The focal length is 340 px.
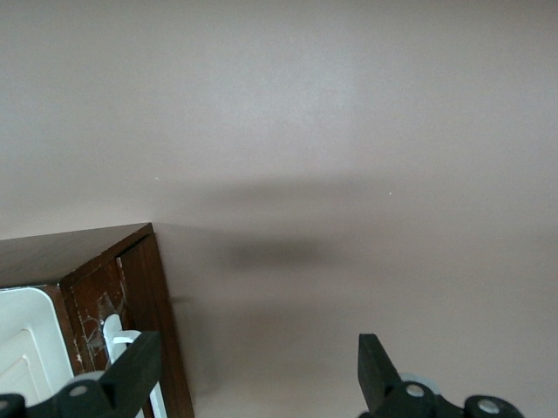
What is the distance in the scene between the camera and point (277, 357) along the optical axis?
0.542m

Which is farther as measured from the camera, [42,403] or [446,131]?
[446,131]

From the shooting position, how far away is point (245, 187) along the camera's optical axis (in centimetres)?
47.6

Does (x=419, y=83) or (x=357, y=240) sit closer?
(x=419, y=83)

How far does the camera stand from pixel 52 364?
0.933 ft

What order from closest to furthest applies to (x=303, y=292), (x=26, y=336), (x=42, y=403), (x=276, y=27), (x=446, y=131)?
(x=42, y=403) → (x=26, y=336) → (x=276, y=27) → (x=446, y=131) → (x=303, y=292)

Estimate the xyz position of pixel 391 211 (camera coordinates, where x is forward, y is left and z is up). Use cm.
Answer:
(47.9, -15.6, 0.4)

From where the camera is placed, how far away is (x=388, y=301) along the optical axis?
0.514 m

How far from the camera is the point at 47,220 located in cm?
49.5

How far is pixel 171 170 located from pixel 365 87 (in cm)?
28.6

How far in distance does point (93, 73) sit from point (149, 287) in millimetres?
293

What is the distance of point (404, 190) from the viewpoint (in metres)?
0.472

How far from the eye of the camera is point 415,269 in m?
0.500

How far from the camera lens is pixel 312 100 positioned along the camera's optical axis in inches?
17.53

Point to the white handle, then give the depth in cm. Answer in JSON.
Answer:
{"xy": [119, 335], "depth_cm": 35.3}

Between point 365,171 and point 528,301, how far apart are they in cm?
32.4

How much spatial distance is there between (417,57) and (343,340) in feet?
1.377

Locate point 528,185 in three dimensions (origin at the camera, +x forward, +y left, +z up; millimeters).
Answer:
(467, -343, 41)
